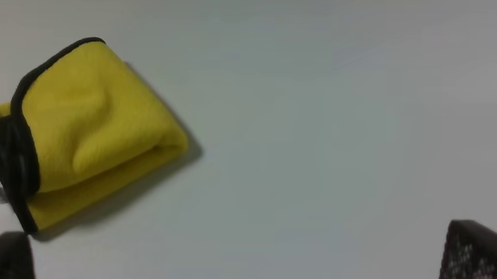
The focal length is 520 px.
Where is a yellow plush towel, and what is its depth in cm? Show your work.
Location: (85, 140)
Endpoints: (0, 181), (147, 85)
Span in pixels = sqrt((147 - 0)^2 + (181 - 85)^2) = 176 px
Actual span ≈ 14.4 cm
Distance from the camera = focal length * actual span / span in pixels = 520 * 14.4 / 176 = 42.5 cm
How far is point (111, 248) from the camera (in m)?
0.403
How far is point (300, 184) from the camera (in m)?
0.422
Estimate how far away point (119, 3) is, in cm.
59.8
